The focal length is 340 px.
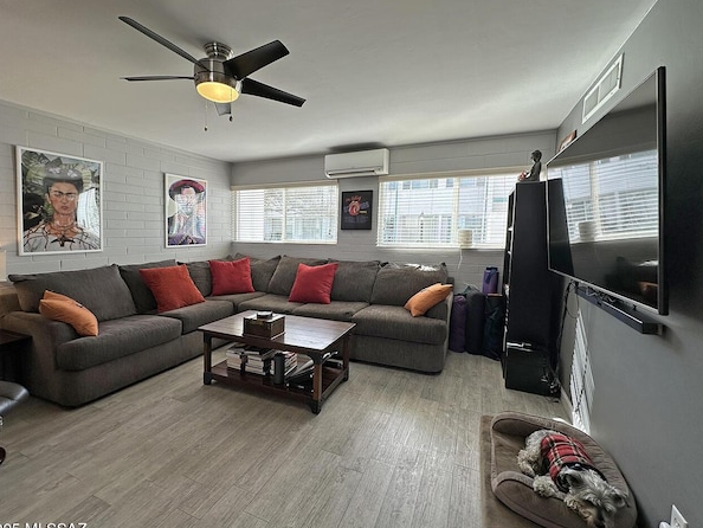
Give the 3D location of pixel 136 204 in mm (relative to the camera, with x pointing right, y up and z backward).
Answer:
(-2487, 687, -3906)

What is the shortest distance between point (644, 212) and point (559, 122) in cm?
256

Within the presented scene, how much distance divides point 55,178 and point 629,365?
14.9ft

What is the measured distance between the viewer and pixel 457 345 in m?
3.71

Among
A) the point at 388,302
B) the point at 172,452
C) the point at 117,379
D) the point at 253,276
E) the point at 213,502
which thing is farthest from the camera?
the point at 253,276

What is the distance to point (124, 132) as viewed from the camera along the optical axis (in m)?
3.64

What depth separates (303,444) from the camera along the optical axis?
6.67 ft

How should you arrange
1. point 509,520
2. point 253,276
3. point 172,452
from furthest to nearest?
1. point 253,276
2. point 172,452
3. point 509,520

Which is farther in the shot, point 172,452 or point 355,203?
point 355,203

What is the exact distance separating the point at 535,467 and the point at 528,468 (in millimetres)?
44

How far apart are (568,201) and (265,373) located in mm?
2419

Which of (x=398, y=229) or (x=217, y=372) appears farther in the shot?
(x=398, y=229)

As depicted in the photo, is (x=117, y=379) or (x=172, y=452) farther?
(x=117, y=379)

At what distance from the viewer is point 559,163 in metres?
2.07

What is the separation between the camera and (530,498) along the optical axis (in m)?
1.28

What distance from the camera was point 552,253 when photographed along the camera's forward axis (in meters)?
2.36

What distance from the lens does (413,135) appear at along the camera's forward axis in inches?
148

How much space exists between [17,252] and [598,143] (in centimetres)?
428

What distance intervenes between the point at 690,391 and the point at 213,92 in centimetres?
255

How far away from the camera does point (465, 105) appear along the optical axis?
2.89 m

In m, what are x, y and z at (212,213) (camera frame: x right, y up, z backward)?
(-2.06, 0.74, -4.99)

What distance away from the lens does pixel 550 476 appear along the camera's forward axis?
1372 millimetres

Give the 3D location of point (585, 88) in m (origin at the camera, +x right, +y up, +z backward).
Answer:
(1.70, 1.28, -2.50)
